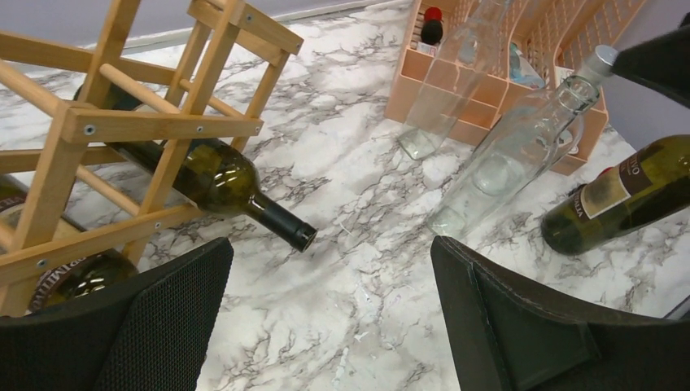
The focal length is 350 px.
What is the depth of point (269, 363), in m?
0.376
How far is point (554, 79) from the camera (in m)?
0.565
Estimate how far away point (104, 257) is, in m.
0.302
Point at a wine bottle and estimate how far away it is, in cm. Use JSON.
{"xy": [94, 272], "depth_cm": 29.3}
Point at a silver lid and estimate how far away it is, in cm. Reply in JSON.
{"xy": [595, 68], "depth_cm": 34.9}
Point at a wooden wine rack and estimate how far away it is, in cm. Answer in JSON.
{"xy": [85, 124], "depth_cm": 21.1}
